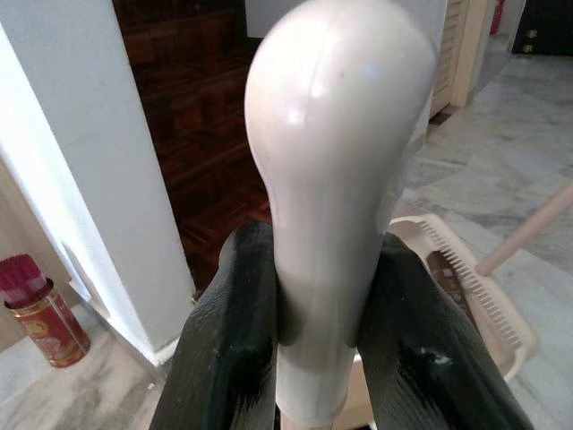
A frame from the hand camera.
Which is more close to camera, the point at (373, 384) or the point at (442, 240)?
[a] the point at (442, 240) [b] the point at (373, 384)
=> [b] the point at (373, 384)
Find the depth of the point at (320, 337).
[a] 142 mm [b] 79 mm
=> [b] 79 mm
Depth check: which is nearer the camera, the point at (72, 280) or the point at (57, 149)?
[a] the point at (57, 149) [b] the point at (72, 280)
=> [a] the point at (57, 149)
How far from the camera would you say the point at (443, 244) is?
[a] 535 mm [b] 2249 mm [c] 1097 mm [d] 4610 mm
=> [a] 535 mm
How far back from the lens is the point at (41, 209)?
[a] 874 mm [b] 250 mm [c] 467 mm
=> [a] 874 mm
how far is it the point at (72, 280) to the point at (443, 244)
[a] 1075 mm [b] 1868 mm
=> [a] 1075 mm
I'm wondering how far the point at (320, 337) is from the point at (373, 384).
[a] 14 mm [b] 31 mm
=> [a] 14 mm
